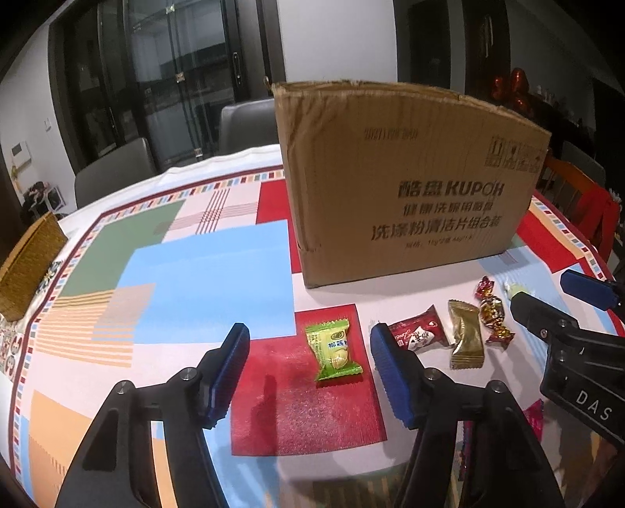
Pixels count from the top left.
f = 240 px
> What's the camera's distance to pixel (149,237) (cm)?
29.2cm, roughly.
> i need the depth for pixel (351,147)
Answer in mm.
Depth: 115mm.
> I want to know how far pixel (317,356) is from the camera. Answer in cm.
It's roughly 14.7cm from the lens.
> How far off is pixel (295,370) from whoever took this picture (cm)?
The depth is 15.0cm.
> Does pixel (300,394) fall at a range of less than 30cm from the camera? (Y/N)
Y.
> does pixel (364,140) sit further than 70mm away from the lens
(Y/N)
Y.
